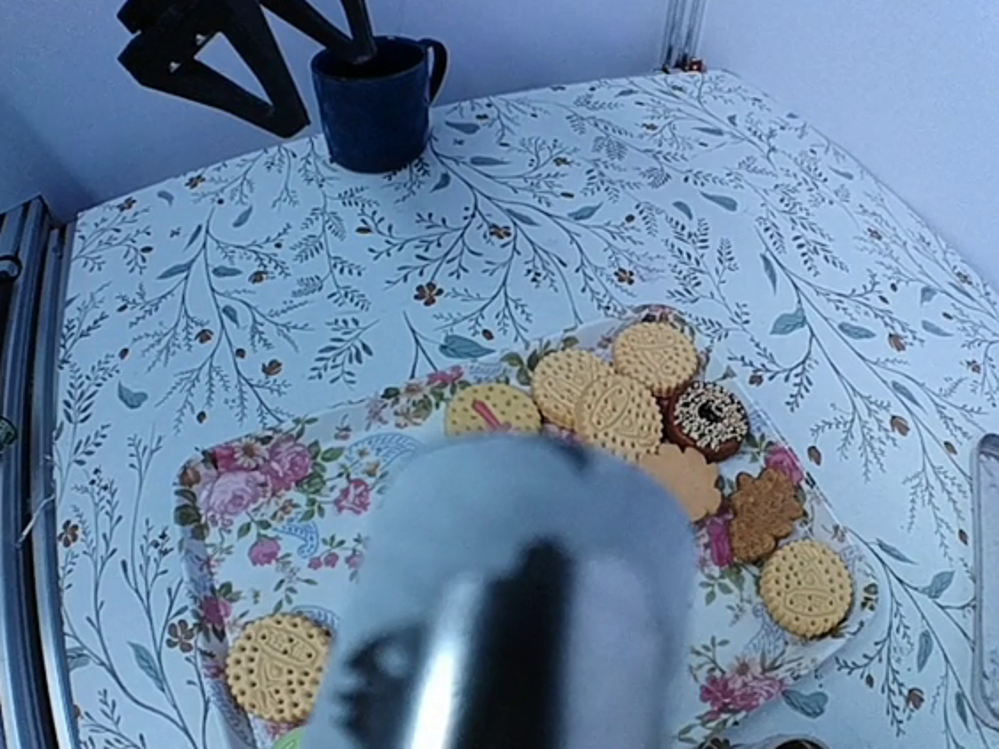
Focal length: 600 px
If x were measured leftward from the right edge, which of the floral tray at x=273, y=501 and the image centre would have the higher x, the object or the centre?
the object

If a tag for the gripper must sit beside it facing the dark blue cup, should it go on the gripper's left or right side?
left

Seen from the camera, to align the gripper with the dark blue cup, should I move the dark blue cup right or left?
right

